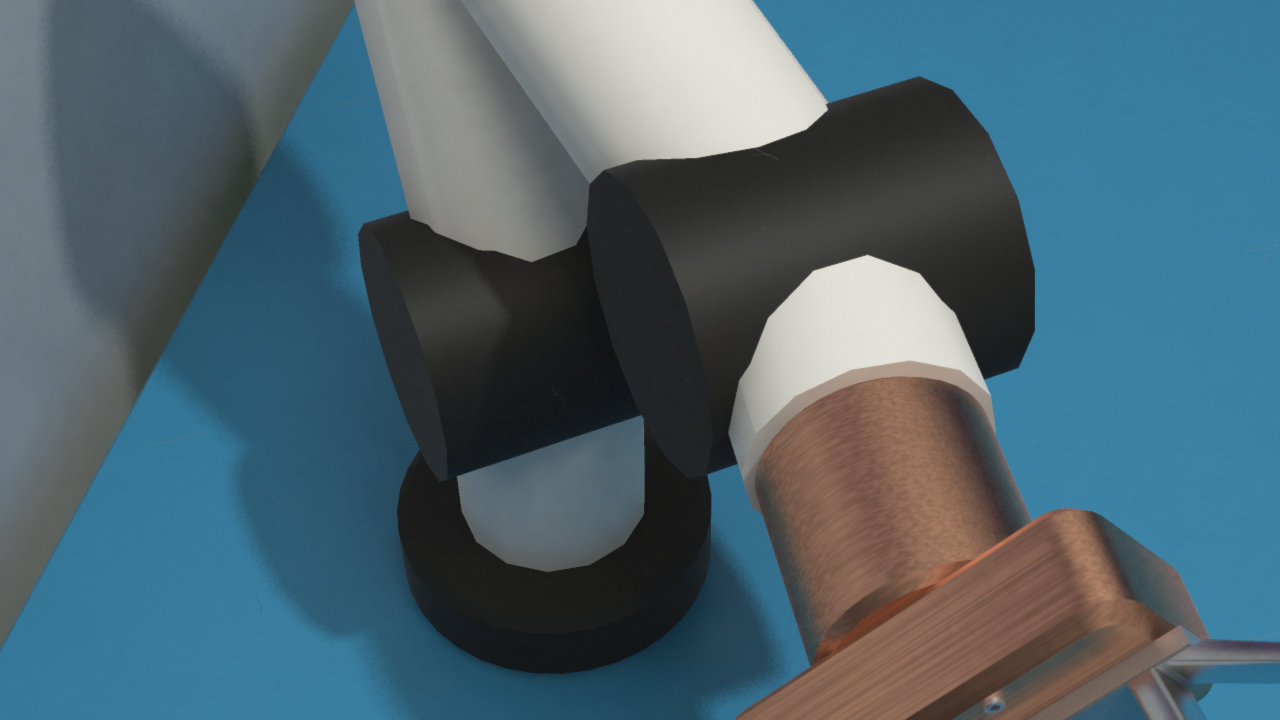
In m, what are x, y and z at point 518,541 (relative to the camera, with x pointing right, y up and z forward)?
(-0.046, -0.068, 0.766)

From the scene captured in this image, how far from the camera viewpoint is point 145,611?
2.657 feet

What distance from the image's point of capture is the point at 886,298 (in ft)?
1.81

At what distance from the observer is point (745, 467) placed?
55.5 centimetres

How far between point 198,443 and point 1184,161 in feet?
1.56

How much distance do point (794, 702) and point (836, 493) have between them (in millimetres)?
54

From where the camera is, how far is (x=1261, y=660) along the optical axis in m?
0.45

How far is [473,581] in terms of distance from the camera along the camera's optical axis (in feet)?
2.54

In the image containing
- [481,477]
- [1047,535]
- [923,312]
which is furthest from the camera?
[481,477]

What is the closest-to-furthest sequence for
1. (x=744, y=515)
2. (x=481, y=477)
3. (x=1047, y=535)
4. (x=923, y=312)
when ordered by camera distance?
(x=1047, y=535), (x=923, y=312), (x=481, y=477), (x=744, y=515)

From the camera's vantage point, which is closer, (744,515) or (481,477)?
(481,477)

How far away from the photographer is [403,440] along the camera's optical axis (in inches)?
34.12

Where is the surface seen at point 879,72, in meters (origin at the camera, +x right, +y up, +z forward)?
(0.120, 0.144, 1.022)

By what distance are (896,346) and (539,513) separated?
0.24 meters

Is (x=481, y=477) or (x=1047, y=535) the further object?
(x=481, y=477)

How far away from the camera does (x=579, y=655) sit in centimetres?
77.4

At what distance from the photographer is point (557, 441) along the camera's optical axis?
0.71 meters

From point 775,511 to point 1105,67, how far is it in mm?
554

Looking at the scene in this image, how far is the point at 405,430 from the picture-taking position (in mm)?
870

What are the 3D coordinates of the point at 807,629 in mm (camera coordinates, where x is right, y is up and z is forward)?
(42, -68, 517)

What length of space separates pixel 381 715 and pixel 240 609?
78 mm

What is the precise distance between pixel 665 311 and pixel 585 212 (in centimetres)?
12.1

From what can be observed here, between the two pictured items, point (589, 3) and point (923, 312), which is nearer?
point (923, 312)
